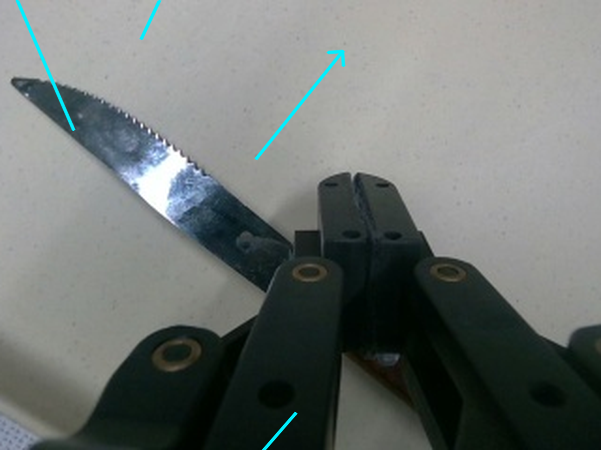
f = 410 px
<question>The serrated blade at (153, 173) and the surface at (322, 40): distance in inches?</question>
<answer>approximately 2.3 inches</answer>
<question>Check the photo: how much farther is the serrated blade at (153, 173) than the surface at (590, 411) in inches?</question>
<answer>approximately 2.5 inches</answer>
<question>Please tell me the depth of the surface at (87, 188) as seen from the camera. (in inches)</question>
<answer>approximately 4.2 inches</answer>
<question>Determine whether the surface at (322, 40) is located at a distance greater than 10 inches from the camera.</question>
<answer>no</answer>
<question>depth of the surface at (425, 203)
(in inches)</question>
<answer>approximately 4.3 inches</answer>
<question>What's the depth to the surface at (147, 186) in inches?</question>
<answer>approximately 4.2 inches</answer>
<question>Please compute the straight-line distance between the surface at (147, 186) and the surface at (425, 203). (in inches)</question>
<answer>approximately 2.9 inches</answer>
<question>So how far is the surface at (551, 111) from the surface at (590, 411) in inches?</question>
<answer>approximately 4.0 inches</answer>
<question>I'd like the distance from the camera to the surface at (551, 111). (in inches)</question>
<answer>approximately 4.6 inches</answer>
